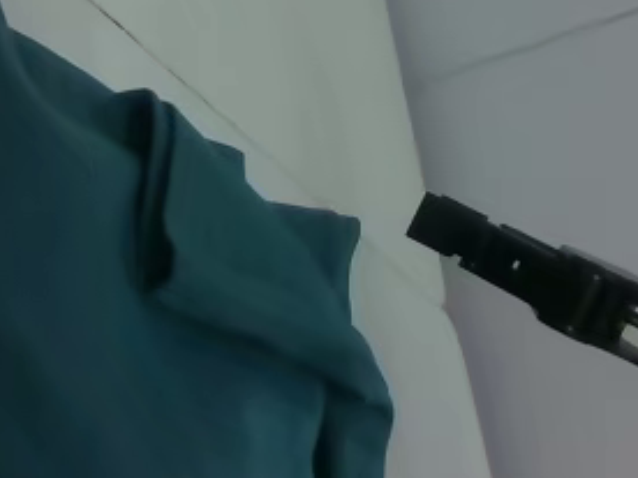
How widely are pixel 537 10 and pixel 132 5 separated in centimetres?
51.8

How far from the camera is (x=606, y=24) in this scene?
1.015m

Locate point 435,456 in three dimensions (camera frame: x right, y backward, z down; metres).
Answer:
(0.064, -0.818, 0.122)

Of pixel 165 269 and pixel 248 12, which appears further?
pixel 248 12

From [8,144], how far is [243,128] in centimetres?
28.7

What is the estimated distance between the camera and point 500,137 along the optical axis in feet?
3.352

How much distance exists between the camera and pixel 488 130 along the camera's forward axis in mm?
1025

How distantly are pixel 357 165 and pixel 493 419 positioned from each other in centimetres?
22.3

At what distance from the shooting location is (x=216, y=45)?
66.7 centimetres

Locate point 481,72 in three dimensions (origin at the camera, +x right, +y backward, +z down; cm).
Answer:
(11.7, -103.9, -12.1)

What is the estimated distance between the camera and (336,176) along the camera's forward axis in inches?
31.47

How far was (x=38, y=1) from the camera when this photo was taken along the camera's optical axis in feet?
1.622

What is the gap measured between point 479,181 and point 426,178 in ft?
0.127

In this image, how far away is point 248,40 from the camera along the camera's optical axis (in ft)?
2.351

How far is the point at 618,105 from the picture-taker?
998 millimetres

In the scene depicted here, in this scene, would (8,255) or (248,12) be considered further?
(248,12)
